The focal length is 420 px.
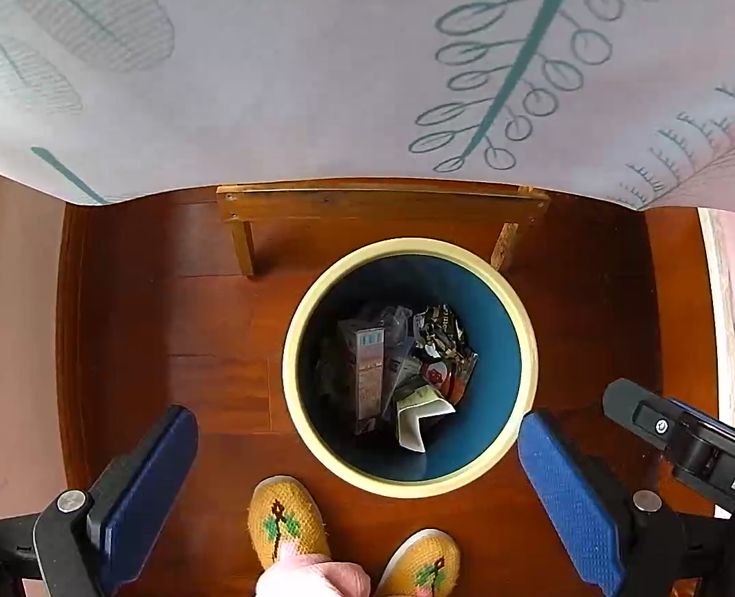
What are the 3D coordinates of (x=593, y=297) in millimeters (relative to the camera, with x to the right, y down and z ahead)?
(393, -2, 668)

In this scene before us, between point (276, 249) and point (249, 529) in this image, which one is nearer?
point (249, 529)

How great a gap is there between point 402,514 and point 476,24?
636 millimetres

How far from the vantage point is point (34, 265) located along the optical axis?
16.27 inches

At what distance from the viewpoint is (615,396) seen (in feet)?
0.525

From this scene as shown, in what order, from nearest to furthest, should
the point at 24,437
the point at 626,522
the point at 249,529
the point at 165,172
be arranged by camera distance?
1. the point at 626,522
2. the point at 165,172
3. the point at 24,437
4. the point at 249,529

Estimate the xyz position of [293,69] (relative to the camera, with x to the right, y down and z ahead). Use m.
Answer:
(-0.016, -0.049, 0.080)

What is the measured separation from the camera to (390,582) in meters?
0.524

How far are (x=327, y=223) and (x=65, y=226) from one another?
1.306 feet

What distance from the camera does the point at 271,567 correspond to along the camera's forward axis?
0.464 m

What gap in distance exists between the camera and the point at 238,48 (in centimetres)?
7.1

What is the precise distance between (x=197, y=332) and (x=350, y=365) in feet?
0.813

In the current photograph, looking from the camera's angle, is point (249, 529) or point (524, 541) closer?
point (249, 529)

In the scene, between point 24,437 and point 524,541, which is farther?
point 524,541

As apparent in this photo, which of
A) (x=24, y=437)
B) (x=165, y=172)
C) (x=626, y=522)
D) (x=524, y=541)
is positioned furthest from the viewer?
(x=524, y=541)

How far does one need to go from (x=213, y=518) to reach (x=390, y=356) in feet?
1.193

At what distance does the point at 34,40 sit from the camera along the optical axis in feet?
0.171

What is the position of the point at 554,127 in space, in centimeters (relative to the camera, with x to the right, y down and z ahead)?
(5.2, -4.7, 10.2)

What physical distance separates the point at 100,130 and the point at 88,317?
0.595 m

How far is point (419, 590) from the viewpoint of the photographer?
1.652 feet

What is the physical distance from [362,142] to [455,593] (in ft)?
2.335

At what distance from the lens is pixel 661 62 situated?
0.067m

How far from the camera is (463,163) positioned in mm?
127
